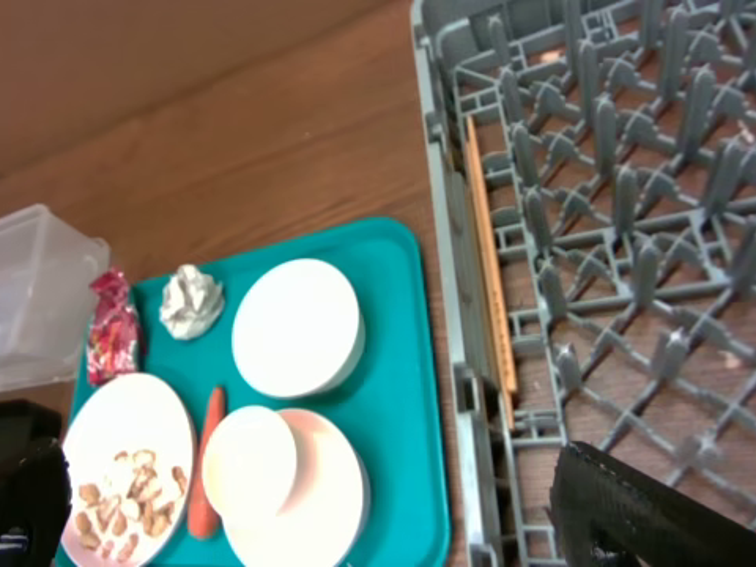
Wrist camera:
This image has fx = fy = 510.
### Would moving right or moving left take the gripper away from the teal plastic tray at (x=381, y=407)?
left

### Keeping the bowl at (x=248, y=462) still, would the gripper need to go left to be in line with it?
yes

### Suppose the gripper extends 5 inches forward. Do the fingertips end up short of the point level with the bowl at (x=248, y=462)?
yes

